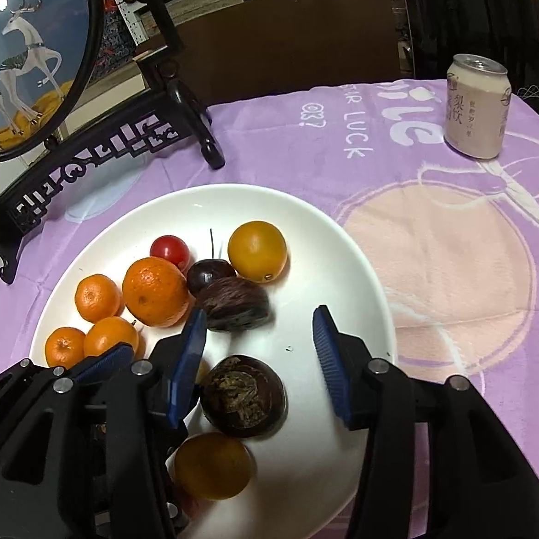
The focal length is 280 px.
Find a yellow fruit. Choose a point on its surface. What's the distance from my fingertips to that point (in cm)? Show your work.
Where the fingertips would meet: at (264, 319), depth ≈ 12.9 cm
Yellow fruit: at (256, 247), depth ≈ 16.2 cm
Ahead = object depth − fingertip depth = 16.2 − 12.9 = 3.3 cm
Right of the fingertips ≈ -0.4 cm
Down from the fingertips ≈ -3.3 cm
Total distance = √(ahead² + right² + down²) = √(3.3² + (-0.4)² + (-3.3)²) = 4.7 cm
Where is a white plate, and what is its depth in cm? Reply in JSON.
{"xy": [307, 465], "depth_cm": 10.4}
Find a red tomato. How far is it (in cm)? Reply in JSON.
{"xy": [169, 247], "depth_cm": 19.0}
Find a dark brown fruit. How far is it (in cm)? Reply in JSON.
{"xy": [243, 394], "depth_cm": 11.5}
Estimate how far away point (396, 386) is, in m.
0.07
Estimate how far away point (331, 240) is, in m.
0.16
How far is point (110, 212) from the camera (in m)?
0.31
